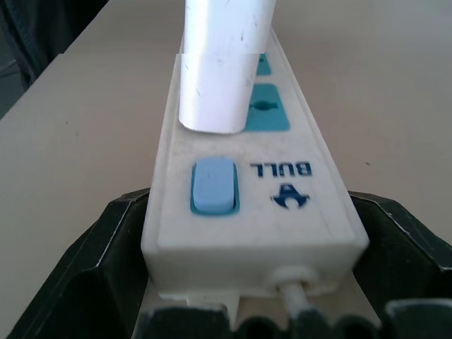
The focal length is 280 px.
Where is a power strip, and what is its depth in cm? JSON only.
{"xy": [292, 227], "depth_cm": 6.8}
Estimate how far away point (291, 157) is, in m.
0.09
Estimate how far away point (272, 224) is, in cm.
6.9
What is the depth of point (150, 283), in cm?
8.3
